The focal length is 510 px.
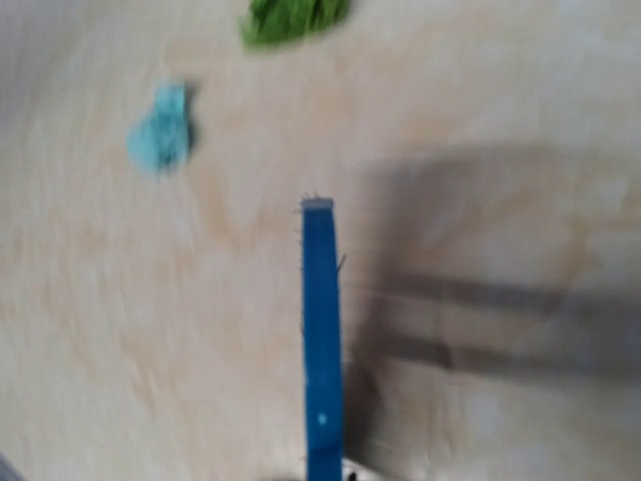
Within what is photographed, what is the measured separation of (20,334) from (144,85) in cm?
21.2

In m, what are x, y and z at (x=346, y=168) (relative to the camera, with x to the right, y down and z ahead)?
(0.012, -0.029, 0.205)

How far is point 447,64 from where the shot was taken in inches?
7.30

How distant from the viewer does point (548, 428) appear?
146 millimetres

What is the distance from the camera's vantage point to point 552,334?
0.492ft

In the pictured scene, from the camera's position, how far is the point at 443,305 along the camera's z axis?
0.567 feet

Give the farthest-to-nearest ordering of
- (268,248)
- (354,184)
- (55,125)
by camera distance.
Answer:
(55,125) → (268,248) → (354,184)

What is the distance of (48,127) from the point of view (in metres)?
0.376

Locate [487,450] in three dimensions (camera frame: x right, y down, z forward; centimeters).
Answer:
(5.6, 6.8, 15.5)

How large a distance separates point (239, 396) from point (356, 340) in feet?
0.211

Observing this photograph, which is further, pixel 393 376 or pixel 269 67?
pixel 269 67

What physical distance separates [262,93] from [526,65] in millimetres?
123

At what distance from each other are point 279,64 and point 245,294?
0.109 m

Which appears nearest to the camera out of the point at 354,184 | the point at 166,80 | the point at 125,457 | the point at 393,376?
the point at 393,376

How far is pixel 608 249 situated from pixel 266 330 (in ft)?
0.448

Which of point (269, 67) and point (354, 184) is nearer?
point (354, 184)

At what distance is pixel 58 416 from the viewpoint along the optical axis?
1.005ft

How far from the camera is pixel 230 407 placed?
0.221m

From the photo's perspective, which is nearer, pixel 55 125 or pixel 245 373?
pixel 245 373

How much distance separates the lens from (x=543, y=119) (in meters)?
0.162

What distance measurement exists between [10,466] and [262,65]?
350mm

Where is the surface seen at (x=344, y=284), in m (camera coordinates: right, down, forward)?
(0.011, 0.017, 0.197)

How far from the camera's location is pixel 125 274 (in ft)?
0.921
